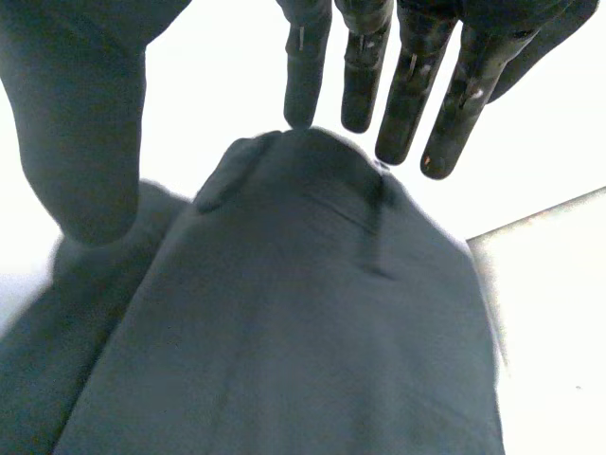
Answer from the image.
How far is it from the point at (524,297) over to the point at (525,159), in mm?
The distance is about 266mm.
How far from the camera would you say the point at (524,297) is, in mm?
Somewhere near 718mm.
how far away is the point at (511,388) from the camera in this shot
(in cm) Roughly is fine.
It's 64cm away.
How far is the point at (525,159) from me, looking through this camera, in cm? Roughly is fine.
About 71cm.
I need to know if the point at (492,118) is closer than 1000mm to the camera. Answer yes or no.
Yes
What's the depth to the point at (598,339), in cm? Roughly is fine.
I'd say 60cm.
